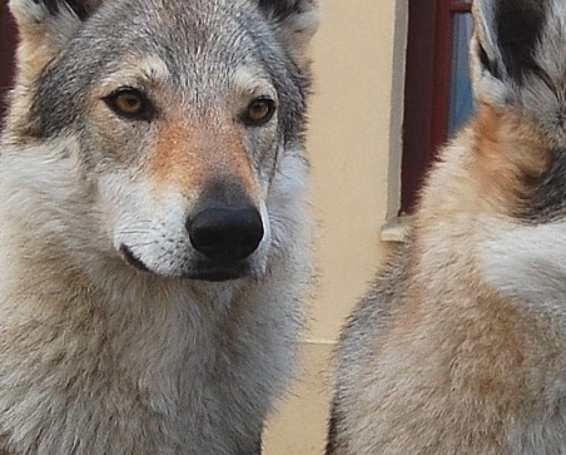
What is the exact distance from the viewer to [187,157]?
3503mm

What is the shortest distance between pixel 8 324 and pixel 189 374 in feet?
1.53

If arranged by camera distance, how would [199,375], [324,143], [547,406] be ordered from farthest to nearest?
[324,143] > [199,375] > [547,406]

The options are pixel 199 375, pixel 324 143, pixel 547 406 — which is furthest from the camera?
pixel 324 143

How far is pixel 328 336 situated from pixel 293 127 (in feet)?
13.0

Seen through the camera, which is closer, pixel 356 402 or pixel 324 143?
pixel 356 402

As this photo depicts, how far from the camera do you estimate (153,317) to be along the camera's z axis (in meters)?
3.72

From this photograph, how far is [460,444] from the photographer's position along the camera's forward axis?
3280 mm

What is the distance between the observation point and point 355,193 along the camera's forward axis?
26.0ft

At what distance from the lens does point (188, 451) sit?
3.73 metres

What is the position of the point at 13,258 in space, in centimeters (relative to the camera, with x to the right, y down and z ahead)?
(-66, 8, 382)

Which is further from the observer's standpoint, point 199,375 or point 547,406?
point 199,375

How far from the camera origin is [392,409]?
11.2 ft

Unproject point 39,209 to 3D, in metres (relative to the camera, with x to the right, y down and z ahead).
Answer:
(-0.59, -0.04, 3.77)

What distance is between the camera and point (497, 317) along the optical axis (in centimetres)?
322

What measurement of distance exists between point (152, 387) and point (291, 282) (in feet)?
1.56

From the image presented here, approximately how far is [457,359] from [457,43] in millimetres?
5019

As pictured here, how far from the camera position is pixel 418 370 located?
3.37 metres

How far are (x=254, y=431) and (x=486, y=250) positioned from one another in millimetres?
973

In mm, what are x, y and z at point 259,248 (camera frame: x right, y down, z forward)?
(-52, 48, 3464)

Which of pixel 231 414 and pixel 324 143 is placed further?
pixel 324 143

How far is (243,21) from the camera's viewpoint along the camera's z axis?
3991mm

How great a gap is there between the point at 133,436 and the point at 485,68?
124 centimetres
